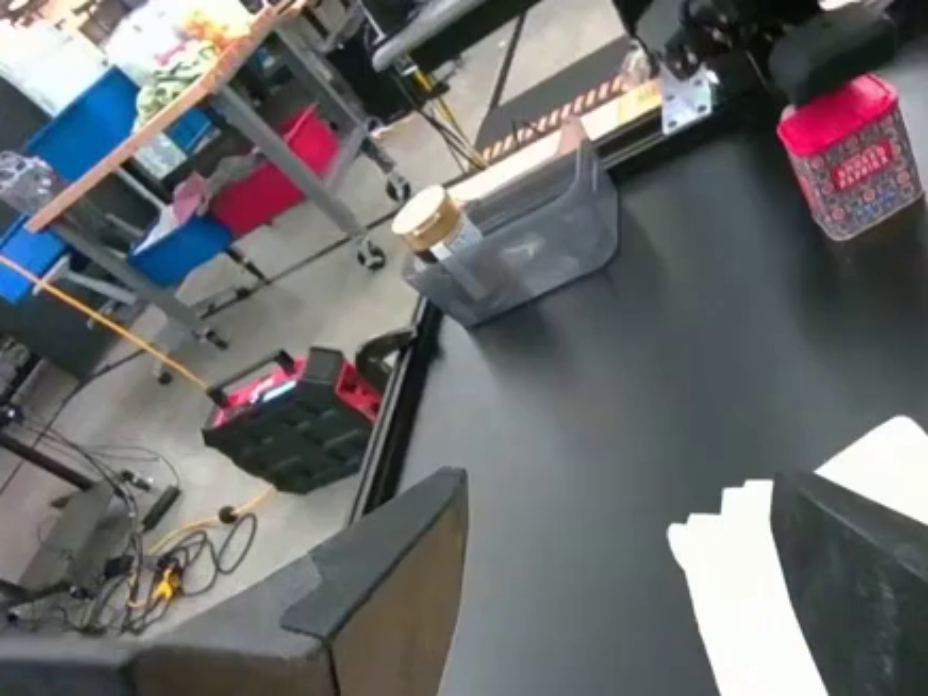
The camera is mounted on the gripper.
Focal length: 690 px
- planar end effector move to the small red tin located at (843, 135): 159 mm right, then 50 mm up
- TCP to the small red tin along tool axis: 339 mm
